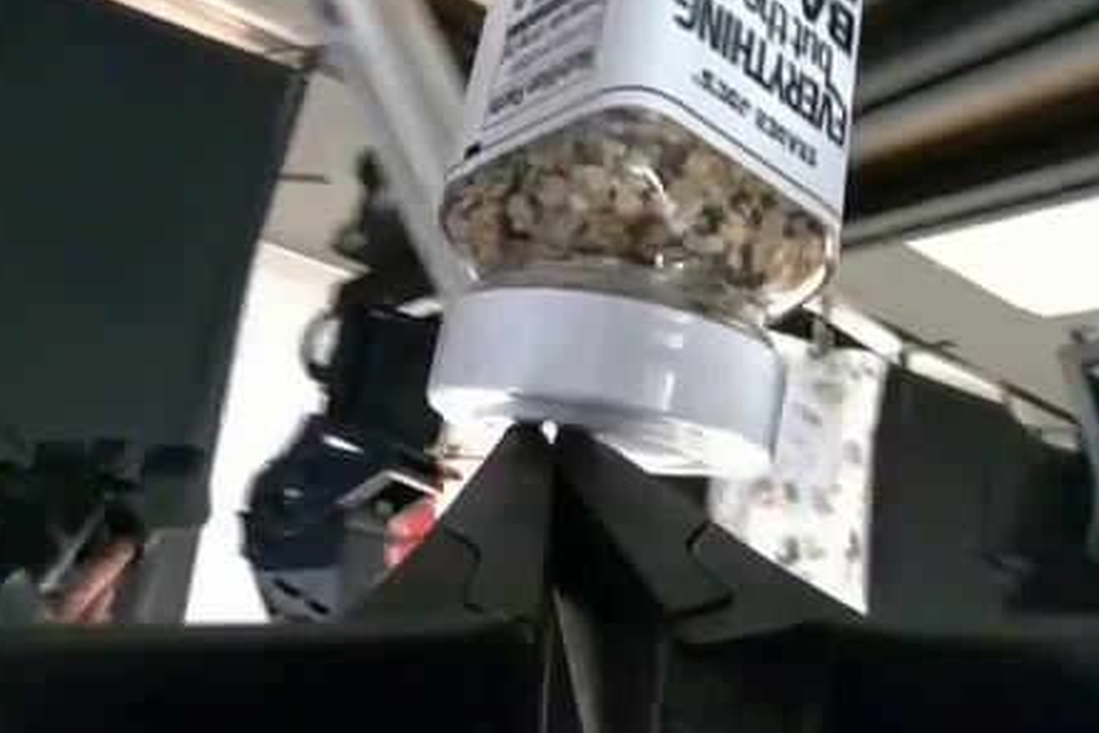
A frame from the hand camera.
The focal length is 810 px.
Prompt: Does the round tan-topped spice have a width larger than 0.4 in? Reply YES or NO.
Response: YES.

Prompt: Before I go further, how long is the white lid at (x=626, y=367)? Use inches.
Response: About 1.7 in.

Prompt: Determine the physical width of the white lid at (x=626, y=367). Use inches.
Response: About 0.6 in.

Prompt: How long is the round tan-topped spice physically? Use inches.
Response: About 1.9 in.

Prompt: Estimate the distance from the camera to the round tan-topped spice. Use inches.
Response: About 3.8 in.

